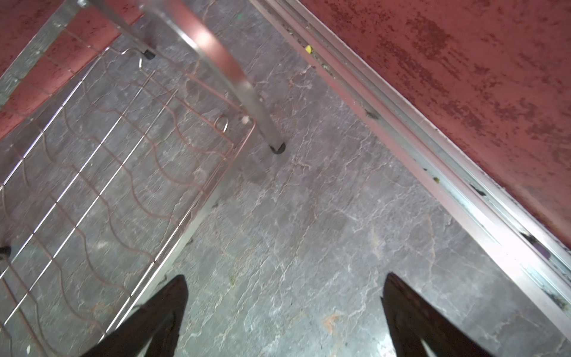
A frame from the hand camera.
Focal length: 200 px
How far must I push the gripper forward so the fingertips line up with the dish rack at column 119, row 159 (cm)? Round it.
18 centimeters
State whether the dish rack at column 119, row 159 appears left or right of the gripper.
left
